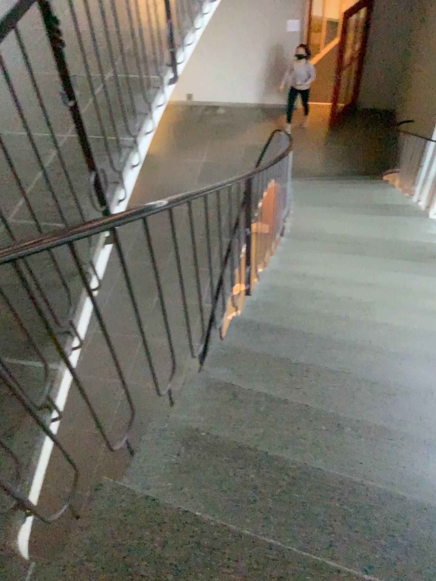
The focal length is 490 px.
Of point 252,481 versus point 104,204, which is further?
point 104,204

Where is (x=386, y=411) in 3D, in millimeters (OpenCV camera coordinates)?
(683, 511, 1961)

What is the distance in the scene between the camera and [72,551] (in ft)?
4.08

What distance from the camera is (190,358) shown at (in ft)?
6.79

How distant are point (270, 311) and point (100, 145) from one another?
130cm

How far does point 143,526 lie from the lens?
128 cm

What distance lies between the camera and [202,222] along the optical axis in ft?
6.22

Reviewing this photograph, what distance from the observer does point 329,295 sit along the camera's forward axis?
3.14 metres

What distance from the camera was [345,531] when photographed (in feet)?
4.56

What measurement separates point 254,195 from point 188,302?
1428mm

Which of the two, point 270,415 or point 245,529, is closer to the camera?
point 245,529

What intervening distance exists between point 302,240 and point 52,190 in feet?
8.98

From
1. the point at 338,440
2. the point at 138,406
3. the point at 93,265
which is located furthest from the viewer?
the point at 93,265

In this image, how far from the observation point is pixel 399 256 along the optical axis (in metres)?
4.07

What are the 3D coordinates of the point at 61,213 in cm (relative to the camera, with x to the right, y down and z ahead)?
(-65, -29, 201)

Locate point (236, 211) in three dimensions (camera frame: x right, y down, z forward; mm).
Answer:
(98, -376, 2488)

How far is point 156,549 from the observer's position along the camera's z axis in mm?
1242

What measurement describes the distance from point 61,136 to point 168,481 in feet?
5.79

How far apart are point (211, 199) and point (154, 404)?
856 millimetres

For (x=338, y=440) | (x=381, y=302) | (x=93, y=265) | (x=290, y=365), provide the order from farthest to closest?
(x=381, y=302) > (x=290, y=365) > (x=93, y=265) > (x=338, y=440)

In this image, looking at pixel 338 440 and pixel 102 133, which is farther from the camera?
pixel 102 133

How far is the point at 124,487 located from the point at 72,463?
0.31 m

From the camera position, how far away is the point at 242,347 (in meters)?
2.36
